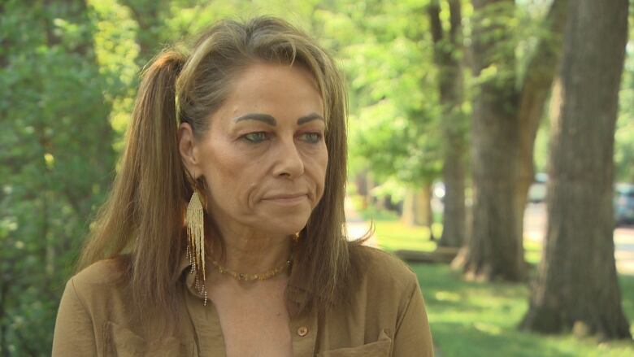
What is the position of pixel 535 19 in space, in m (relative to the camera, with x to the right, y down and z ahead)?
(3.02, -2.19, 12.65)

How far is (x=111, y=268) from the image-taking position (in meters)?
2.58

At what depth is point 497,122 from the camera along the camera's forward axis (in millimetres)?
14258

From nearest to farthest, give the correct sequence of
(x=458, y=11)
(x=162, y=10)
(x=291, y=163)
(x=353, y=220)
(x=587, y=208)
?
1. (x=291, y=163)
2. (x=162, y=10)
3. (x=587, y=208)
4. (x=458, y=11)
5. (x=353, y=220)

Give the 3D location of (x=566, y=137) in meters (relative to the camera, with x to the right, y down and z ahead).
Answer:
(2.44, -0.40, 8.91)

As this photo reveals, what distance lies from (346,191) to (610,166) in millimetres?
6785

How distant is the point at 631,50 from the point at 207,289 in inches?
567

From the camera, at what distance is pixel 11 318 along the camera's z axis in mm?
4836

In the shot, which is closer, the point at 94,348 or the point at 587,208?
the point at 94,348

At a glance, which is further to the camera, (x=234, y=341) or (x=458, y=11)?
(x=458, y=11)

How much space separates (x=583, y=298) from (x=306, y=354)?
6.94 meters

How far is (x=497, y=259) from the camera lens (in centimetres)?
1460

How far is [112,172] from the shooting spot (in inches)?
174

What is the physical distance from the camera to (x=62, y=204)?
513 cm

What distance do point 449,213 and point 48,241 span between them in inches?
612

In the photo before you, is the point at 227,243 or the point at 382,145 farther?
the point at 382,145

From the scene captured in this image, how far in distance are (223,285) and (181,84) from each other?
581 mm

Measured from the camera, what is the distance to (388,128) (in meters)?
20.8

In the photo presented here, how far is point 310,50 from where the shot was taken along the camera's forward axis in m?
2.49

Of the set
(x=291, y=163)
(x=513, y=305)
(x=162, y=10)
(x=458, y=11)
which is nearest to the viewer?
(x=291, y=163)

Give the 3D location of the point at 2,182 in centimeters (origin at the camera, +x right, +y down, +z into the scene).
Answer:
(-173, 2, 503)

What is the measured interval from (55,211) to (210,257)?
2691mm

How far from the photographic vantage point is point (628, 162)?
46.3 meters
